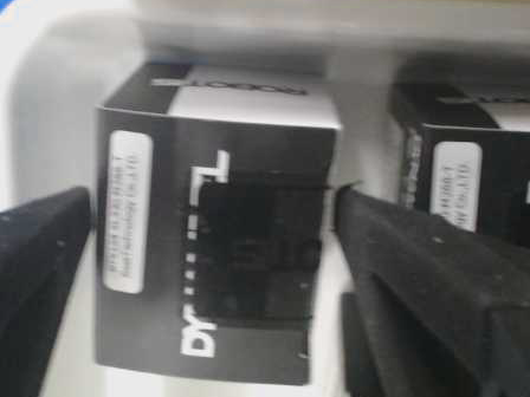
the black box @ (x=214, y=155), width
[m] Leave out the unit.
0.045
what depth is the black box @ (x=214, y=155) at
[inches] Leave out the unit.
5.9
